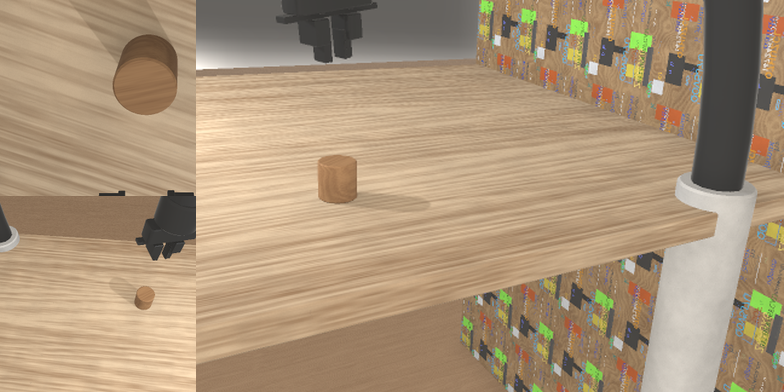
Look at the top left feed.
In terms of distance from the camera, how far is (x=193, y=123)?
285 millimetres

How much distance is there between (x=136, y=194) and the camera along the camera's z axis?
0.333 meters

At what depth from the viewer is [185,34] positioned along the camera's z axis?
0.827 ft

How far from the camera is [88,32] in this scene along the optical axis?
0.265 m

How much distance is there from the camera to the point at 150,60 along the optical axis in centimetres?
22.2

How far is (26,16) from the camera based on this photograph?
26.9 cm

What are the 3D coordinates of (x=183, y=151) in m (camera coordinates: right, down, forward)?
(0.070, 0.044, 0.300)

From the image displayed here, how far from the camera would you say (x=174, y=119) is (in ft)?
0.941

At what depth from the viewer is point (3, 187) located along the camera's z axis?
0.358m

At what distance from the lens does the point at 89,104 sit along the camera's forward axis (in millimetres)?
294
